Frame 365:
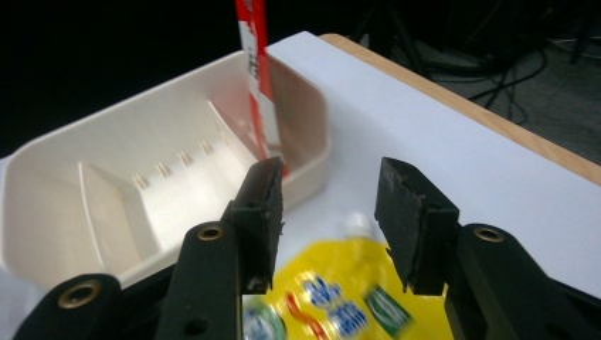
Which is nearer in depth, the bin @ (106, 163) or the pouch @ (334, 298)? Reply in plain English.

The pouch is closer.

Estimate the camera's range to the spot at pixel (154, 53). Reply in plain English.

Maybe 114.3 centimetres.

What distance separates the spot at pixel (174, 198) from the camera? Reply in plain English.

30.6 centimetres from the camera.

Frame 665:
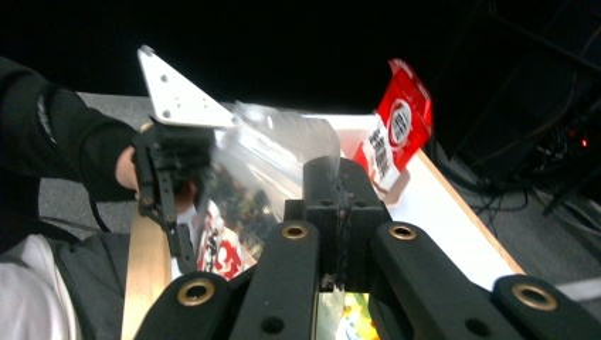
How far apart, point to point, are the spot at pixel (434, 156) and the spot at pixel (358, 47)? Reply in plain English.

Approximately 69.4 centimetres.

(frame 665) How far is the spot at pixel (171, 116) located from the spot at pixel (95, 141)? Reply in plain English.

About 13.5 centimetres apart.

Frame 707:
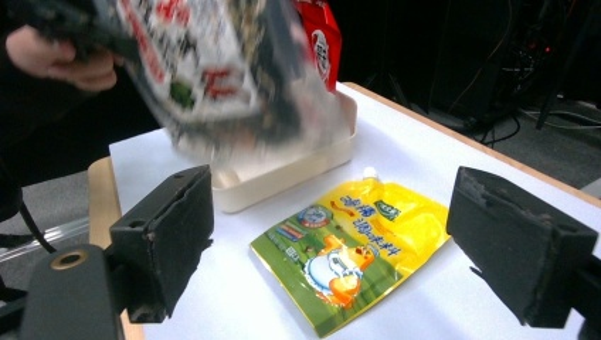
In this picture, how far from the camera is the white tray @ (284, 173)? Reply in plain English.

Somewhere near 39.9 centimetres.

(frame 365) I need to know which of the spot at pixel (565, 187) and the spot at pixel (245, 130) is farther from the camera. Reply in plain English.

The spot at pixel (245, 130) is further.

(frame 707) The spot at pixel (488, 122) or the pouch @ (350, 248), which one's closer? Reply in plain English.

the pouch @ (350, 248)

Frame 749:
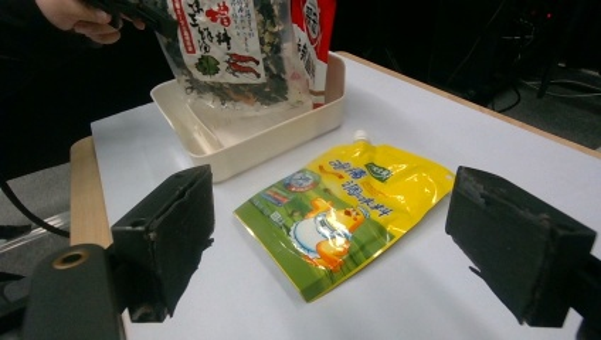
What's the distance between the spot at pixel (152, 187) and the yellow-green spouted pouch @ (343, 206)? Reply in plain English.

About 24.7 centimetres, straight-line.

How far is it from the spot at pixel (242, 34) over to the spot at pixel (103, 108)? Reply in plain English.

That's roughly 121.2 centimetres.

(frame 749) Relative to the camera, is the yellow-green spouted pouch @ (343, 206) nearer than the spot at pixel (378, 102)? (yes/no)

yes

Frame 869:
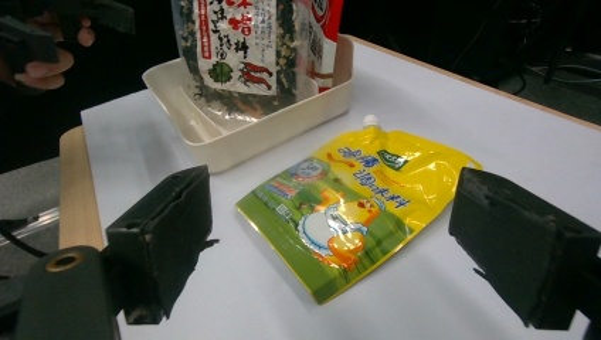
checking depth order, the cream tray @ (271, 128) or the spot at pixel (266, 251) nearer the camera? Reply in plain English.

That would be the spot at pixel (266, 251).

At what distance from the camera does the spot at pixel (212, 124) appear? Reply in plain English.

Depth: 41.4 centimetres.

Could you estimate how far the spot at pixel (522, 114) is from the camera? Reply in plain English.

It's roughly 37.1 centimetres from the lens.

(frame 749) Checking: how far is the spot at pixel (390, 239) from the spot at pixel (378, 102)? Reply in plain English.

About 27.8 centimetres, straight-line.

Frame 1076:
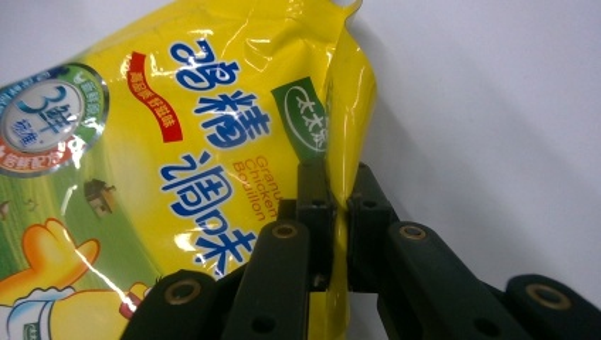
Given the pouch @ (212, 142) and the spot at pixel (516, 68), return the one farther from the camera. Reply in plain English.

The spot at pixel (516, 68) lies farther out.

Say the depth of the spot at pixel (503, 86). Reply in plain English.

Approximately 12.2 centimetres.

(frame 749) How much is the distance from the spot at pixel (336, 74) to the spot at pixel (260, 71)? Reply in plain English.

Roughly 11.5 centimetres in a straight line.

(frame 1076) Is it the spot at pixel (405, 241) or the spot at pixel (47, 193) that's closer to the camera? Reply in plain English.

The spot at pixel (405, 241), it seems.

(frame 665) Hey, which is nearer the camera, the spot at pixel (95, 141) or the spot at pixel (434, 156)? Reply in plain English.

Closer: the spot at pixel (95, 141)

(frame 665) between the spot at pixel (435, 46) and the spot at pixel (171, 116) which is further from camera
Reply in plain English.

The spot at pixel (435, 46) sits farther back.

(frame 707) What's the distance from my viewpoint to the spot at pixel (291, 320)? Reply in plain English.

Roughly 28.3 centimetres from the viewpoint.

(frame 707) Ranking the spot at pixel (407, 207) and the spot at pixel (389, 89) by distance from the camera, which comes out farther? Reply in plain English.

It would be the spot at pixel (389, 89).

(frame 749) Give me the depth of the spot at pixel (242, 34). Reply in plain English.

Roughly 33.6 centimetres from the viewpoint.

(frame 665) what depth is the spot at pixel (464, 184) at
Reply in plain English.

It's about 166.5 centimetres away.

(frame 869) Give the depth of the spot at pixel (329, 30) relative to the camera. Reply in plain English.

About 32.4 centimetres from the camera.

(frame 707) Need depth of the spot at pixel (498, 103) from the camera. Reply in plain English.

About 156.8 centimetres.

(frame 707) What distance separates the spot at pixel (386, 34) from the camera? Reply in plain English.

Roughly 150.1 centimetres.

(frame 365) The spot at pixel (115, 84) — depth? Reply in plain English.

Depth: 115.0 centimetres.

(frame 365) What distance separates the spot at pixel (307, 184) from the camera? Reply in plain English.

26.3 centimetres.

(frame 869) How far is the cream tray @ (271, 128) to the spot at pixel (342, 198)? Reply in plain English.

Somewhere around 12.6 centimetres.

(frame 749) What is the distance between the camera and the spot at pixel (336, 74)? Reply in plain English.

About 42.3 centimetres.

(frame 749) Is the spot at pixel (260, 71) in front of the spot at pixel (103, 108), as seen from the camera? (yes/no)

yes

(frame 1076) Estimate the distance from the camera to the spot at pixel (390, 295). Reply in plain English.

Close to 7.1 centimetres.

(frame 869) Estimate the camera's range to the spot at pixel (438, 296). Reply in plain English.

22.3 centimetres, roughly.

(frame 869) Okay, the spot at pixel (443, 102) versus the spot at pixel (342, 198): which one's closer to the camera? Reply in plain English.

The nearer one is the spot at pixel (342, 198).

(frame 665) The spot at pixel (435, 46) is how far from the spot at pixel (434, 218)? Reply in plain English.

128.9 centimetres or so.

